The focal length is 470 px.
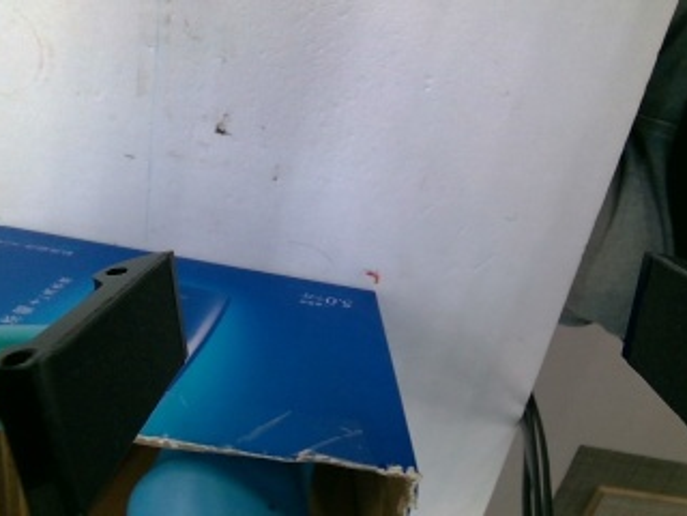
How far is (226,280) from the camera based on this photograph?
28.8cm

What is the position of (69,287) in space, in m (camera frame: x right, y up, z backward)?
(-0.138, -0.015, -0.241)

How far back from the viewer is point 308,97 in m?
0.278

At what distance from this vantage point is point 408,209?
305 mm

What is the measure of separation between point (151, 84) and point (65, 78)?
0.154 ft

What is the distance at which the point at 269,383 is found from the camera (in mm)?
201

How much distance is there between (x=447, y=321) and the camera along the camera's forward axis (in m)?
0.335

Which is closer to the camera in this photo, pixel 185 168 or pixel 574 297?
pixel 185 168

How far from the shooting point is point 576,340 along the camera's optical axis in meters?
1.071

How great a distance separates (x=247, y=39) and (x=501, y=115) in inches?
6.24

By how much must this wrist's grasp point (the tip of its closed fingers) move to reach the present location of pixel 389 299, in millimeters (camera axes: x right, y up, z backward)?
(18, -22, -213)

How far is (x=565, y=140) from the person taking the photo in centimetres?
29.5

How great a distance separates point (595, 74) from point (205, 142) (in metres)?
0.245

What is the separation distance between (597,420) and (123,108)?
1.285m

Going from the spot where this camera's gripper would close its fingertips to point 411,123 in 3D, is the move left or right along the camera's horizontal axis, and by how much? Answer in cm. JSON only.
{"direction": "right", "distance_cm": 2.8}

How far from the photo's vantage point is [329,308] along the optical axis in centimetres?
28.1

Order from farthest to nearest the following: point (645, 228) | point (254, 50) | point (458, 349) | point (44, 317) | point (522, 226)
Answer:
point (645, 228) > point (458, 349) > point (522, 226) > point (254, 50) > point (44, 317)

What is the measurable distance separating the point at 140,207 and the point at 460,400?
26.8 cm

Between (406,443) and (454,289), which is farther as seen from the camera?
(454,289)

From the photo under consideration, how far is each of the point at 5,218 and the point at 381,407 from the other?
0.257 meters

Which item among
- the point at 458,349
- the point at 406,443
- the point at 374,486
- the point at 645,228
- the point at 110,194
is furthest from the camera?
the point at 645,228

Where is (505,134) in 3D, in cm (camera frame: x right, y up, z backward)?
(10.3, 7.9, -29.2)

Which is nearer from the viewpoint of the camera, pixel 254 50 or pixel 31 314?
pixel 31 314

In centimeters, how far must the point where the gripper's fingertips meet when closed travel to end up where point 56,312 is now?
17.9

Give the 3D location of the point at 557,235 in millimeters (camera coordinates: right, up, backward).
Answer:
(148, 16, -317)

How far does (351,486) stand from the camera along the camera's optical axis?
0.273 meters

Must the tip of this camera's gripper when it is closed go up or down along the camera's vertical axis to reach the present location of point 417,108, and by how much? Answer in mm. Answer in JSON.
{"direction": "up", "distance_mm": 99}
